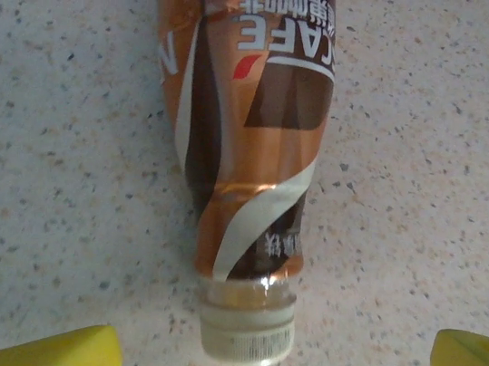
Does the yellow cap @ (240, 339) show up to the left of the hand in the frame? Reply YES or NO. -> YES.
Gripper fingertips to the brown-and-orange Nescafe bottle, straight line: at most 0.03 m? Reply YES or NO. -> NO.
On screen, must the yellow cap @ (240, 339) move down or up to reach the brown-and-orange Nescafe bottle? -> Up.
